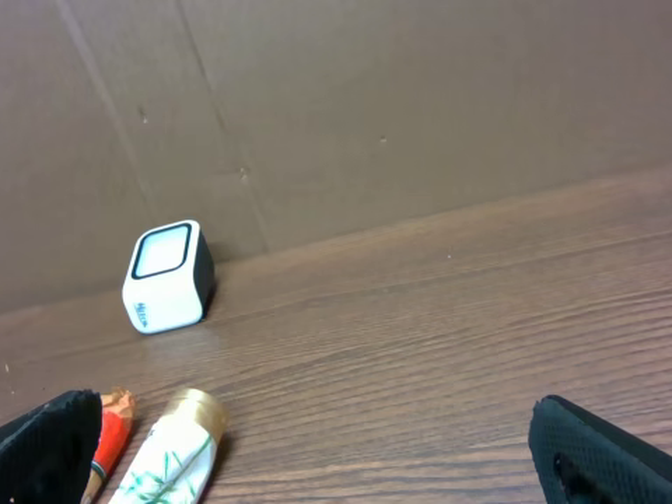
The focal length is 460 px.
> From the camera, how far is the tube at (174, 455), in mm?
It's about 289 mm away.
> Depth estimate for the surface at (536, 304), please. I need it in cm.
Roughly 40.2 cm from the viewpoint.
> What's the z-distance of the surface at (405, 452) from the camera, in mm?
Around 301 mm.
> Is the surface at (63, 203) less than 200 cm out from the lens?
Yes
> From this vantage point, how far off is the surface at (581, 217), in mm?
That's 517 mm.
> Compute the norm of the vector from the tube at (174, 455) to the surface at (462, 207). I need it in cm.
They're about 47.0 cm apart.
